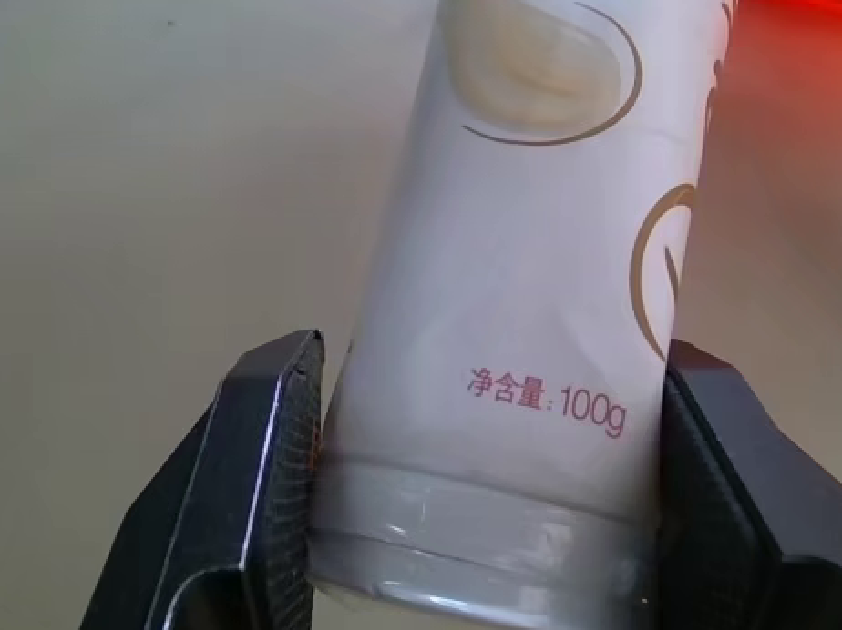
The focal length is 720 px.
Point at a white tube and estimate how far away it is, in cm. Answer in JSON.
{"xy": [487, 477], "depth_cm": 7.3}
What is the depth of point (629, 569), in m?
0.072
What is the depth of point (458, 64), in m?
0.094
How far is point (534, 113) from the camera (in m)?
0.087
